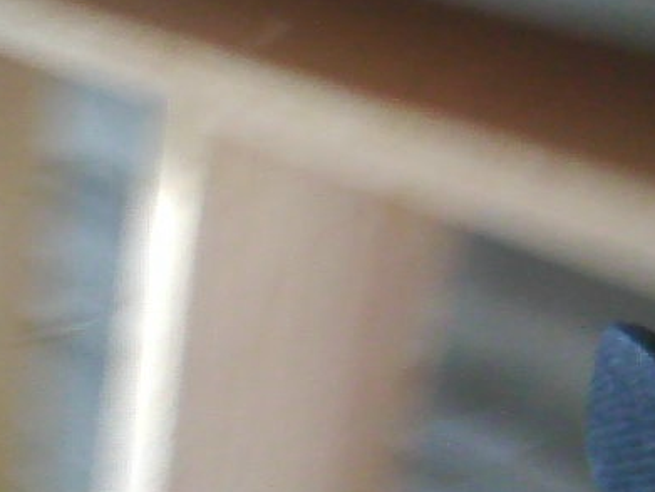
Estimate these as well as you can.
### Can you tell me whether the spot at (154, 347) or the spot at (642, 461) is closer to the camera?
spot at (642, 461)

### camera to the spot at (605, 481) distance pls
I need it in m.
0.12

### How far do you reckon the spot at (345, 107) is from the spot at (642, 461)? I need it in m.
0.17

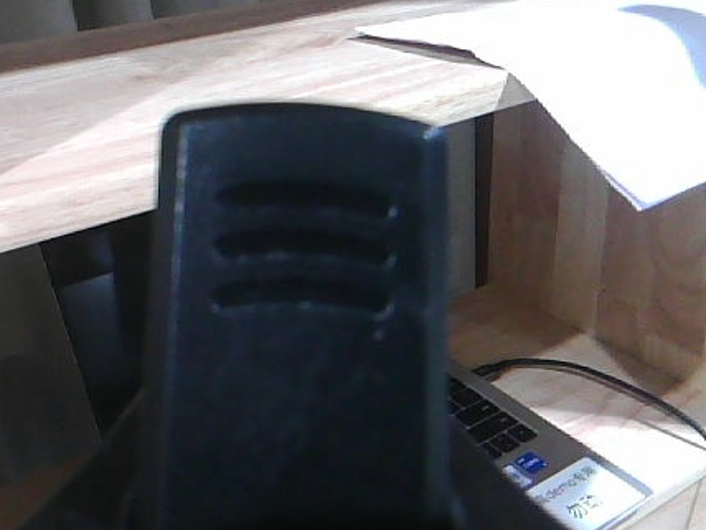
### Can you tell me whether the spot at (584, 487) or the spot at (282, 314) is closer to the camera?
spot at (282, 314)

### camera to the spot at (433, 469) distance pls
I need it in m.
0.08

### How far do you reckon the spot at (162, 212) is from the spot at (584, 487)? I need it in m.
0.57

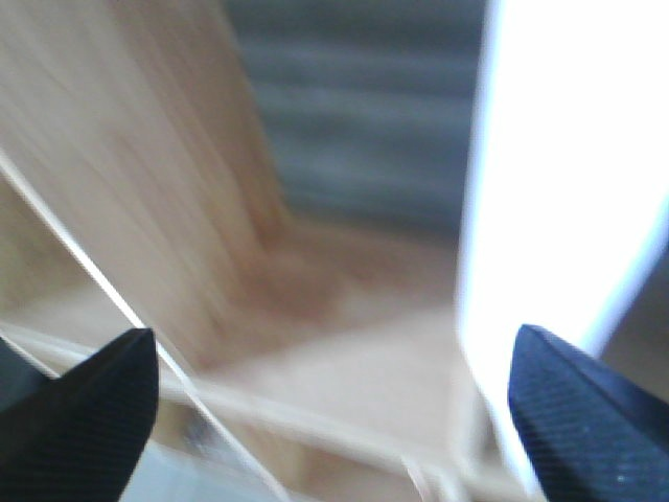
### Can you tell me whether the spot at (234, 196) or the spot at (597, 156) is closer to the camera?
spot at (597, 156)

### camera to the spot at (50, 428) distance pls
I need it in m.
0.08

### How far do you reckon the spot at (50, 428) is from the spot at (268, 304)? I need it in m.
0.61

